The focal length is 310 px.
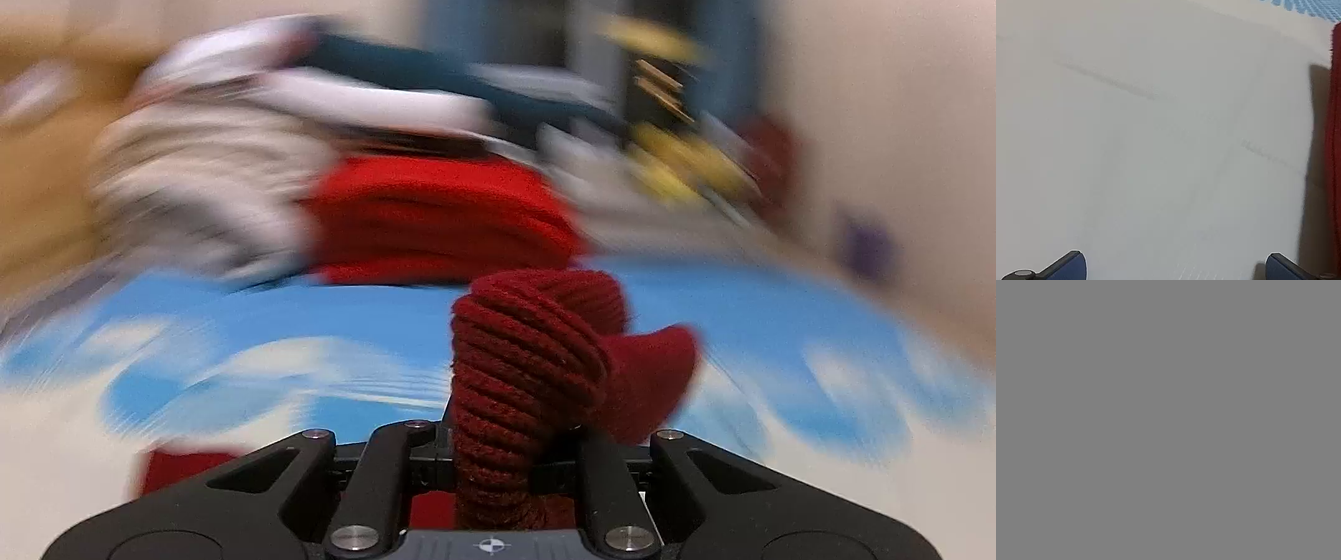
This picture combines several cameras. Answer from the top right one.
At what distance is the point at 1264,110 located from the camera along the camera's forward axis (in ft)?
0.705

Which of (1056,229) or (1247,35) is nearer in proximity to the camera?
(1056,229)

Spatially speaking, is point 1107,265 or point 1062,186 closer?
point 1107,265

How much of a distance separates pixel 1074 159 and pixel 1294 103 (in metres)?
0.163

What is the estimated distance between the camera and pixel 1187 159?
0.611 ft

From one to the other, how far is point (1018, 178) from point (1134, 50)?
13.1 centimetres

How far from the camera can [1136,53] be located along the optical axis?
236 mm

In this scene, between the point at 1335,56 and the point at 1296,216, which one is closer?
the point at 1296,216

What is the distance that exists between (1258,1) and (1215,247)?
268 mm

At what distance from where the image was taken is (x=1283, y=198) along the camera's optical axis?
17.7cm

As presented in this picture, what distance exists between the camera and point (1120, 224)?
160 millimetres

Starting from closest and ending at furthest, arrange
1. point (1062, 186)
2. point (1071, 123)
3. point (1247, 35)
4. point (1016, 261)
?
point (1016, 261), point (1062, 186), point (1071, 123), point (1247, 35)

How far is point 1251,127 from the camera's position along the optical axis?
0.205m

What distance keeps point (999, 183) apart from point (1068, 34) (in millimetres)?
140

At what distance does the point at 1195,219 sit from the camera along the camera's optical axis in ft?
0.543

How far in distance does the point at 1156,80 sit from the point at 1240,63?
0.072 m

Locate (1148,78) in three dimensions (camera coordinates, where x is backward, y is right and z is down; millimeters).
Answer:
(-221, -14, -44)

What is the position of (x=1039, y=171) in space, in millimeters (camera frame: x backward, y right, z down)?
(-173, -77, 17)

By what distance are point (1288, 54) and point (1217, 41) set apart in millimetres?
66

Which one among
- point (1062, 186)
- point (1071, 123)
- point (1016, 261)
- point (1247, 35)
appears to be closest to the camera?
point (1016, 261)

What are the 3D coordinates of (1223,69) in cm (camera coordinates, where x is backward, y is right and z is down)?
(-23.5, 4.2, -5.5)

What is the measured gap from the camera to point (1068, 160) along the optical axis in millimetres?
179

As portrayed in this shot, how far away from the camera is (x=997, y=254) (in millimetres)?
143
